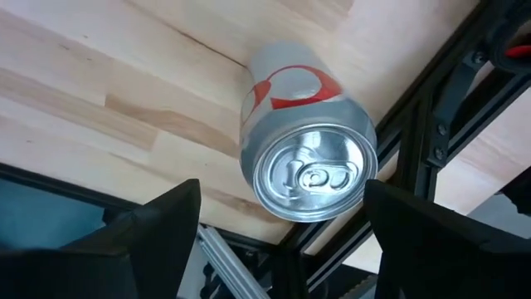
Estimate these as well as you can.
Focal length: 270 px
### Is the tall silver can at (309, 161) less than 3 cm away from the gripper tips or not? (yes/no)
Yes.

